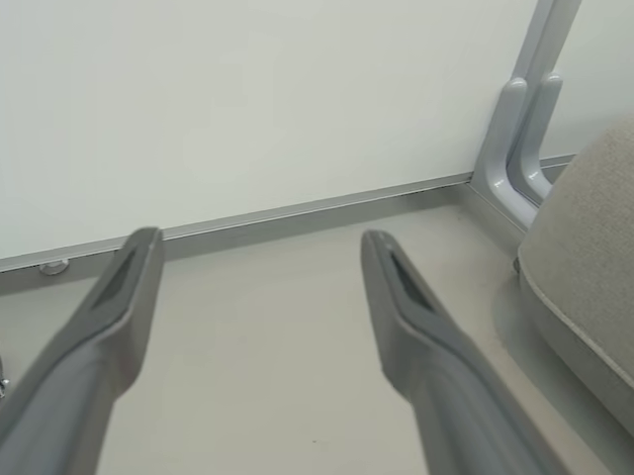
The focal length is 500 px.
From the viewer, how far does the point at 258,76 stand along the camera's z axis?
1.811ft

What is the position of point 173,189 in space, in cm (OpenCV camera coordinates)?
(-17.9, -6.0, 59.8)

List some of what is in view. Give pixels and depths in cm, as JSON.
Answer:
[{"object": "pale wall panel", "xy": [106, 53], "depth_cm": 46.0}]

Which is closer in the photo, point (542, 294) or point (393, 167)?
point (542, 294)

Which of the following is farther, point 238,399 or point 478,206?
point 478,206

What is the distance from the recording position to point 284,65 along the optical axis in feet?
1.831

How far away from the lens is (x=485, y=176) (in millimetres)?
804

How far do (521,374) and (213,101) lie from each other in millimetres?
489

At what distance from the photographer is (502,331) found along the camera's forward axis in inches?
26.86

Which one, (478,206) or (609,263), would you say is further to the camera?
(478,206)

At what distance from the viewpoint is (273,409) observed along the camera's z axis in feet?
1.809

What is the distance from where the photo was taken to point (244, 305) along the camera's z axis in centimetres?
65.5

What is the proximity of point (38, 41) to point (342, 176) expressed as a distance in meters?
0.424

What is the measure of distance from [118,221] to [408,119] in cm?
41.2

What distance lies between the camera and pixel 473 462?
0.065 meters

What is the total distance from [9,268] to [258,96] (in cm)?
37.3

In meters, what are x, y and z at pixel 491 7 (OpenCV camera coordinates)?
(0.218, -0.289, 0.635)

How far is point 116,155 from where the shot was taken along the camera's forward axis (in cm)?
53.4
